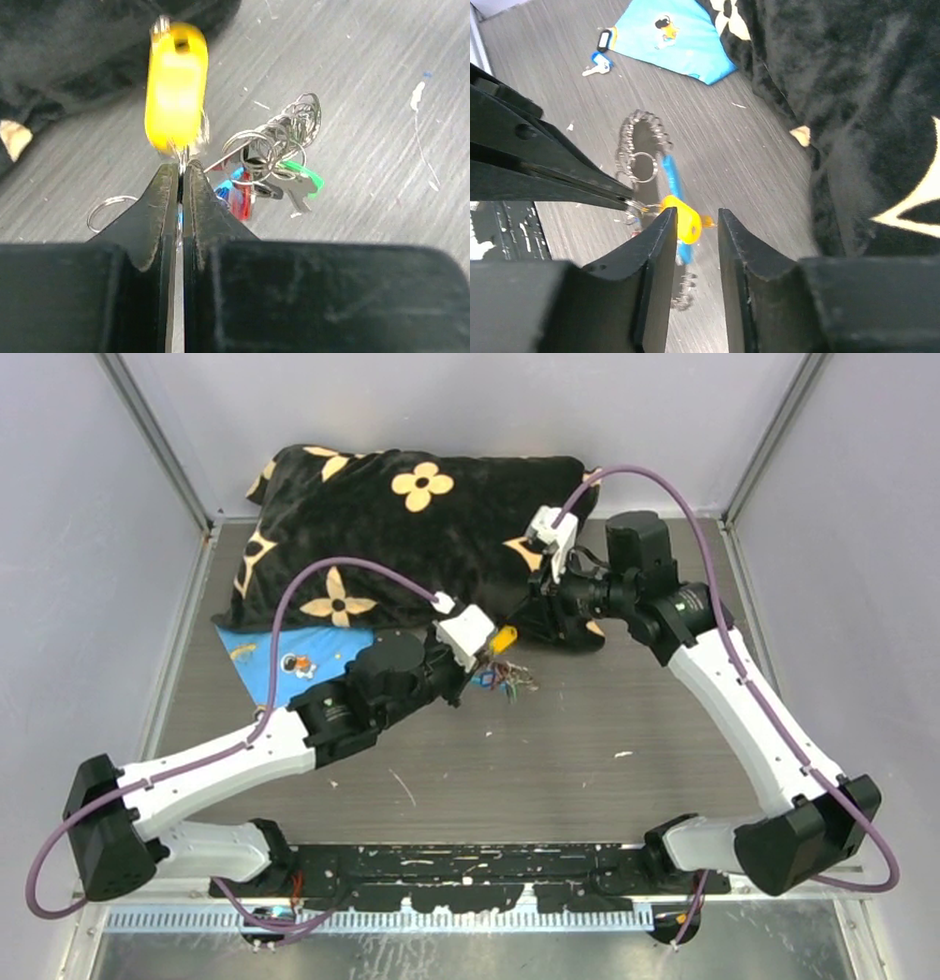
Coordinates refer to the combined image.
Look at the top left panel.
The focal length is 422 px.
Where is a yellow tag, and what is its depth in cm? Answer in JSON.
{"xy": [175, 87], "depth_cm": 15.1}
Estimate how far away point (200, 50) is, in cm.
15.4
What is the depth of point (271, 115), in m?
0.422
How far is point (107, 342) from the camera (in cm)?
3.8
